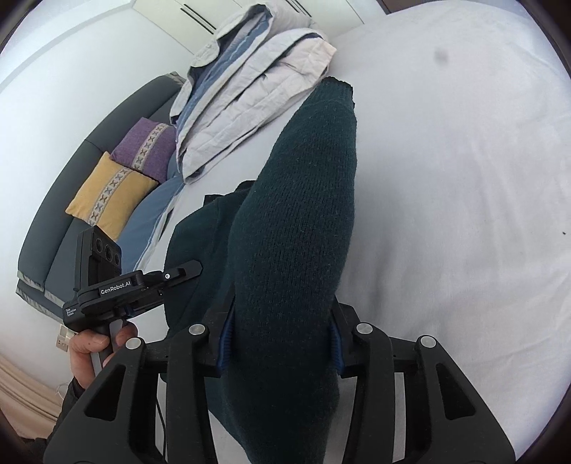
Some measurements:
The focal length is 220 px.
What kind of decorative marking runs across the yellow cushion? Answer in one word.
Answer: Band
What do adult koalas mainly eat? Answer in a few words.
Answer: Mostly eucalyptus leaves
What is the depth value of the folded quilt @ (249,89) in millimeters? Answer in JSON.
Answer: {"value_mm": 493}
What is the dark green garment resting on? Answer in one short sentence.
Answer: It is resting on a bed with a white sheet.
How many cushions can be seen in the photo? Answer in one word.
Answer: Two
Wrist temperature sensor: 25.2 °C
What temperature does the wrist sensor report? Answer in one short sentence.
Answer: The wrist sensor reports 25.2 °C.
